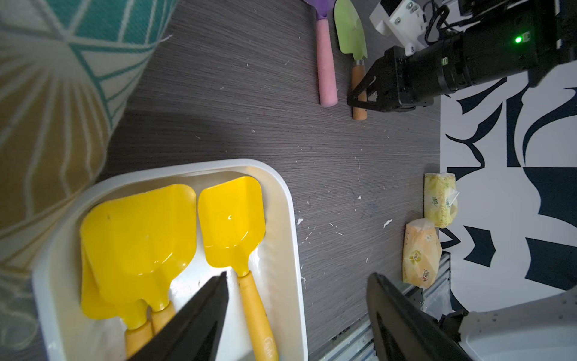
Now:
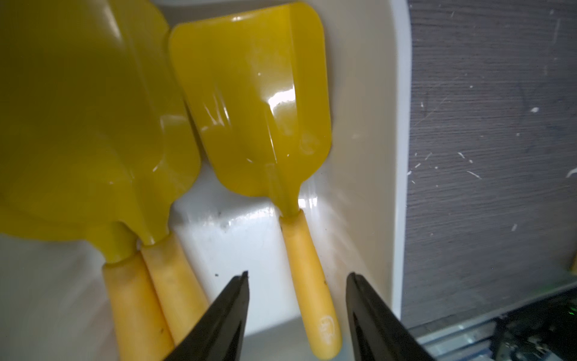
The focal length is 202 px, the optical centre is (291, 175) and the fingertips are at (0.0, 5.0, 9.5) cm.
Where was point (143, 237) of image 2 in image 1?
[154, 307]
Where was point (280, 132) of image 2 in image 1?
[238, 231]
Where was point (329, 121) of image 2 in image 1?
[264, 222]
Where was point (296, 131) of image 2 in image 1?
[246, 230]
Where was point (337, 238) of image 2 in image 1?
[271, 285]
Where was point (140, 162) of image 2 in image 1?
[159, 258]
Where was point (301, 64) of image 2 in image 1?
[251, 201]
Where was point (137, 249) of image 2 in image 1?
[147, 318]
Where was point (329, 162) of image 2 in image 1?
[264, 241]
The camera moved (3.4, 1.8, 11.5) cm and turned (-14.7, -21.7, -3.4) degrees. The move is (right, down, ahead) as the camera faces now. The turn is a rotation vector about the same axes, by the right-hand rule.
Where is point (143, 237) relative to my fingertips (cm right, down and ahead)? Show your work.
In image 1: (154, 307)
Lens distortion: small
With the camera's turn undone = (154, 307) rotated by (14.7, 21.7, 3.4) degrees = (250, 225)
Shift in x = 250 - 143 = 107 px
Pixels from centre = 250 - 291 = -41 px
Depth = (focal length * move right - pixels from centre * move ahead) / shift = (202 * 3.4 - (-41) * 11.5) / 107 = (686.8 - (-471.5)) / 107 = 1158.3 / 107 = 10.8 cm
Right of the camera ≈ -8.0 cm
Down from the camera ≈ 3.1 cm
From the fingertips = (right, down, depth) - fingertips = (-8.0, 3.1, 10.8) - (0.0, 5.0, 9.5) = (-8.0, -1.9, 1.3) cm
Between the fingers? no
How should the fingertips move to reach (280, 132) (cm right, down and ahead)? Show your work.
In image 1: (238, 231)
Lens distortion: small, but non-square pixels can throw off triangulation
Estimated depth ≈ 10.4 cm
Right of the camera = (x - centre x) * depth / focal length = (280 - 291) * 10.4 / 202 = -0.6 cm
Down from the camera = (y - centre y) * depth / focal length = (132 - 175) * 10.4 / 202 = -2.2 cm
From the fingertips = (right, down, depth) - fingertips = (-0.6, -2.2, 10.4) - (0.0, 5.0, 9.5) = (-0.6, -7.2, 0.9) cm
Between the fingers? no
